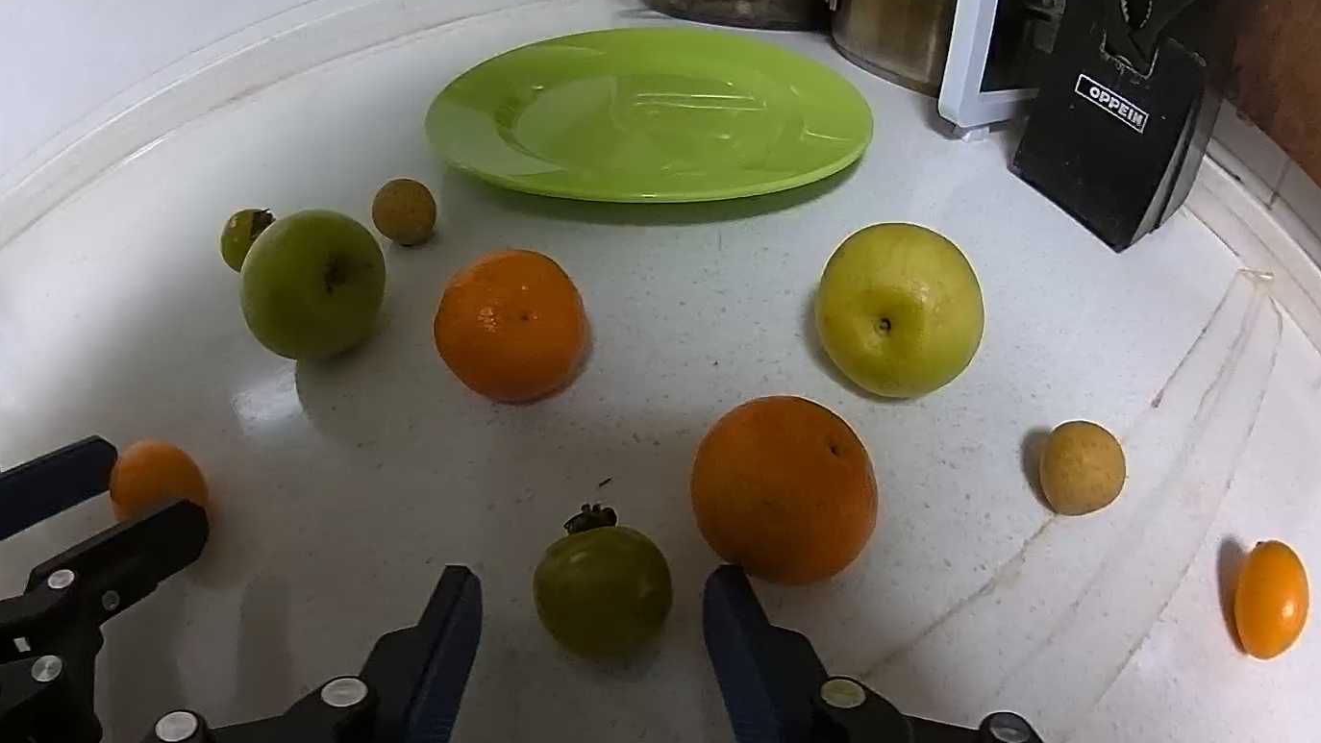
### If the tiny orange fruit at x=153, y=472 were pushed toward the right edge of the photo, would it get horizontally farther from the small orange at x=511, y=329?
no

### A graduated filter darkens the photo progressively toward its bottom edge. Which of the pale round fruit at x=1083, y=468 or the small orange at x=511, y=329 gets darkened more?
the pale round fruit

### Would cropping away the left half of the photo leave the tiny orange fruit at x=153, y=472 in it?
no

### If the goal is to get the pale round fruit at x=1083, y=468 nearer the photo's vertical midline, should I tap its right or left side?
right

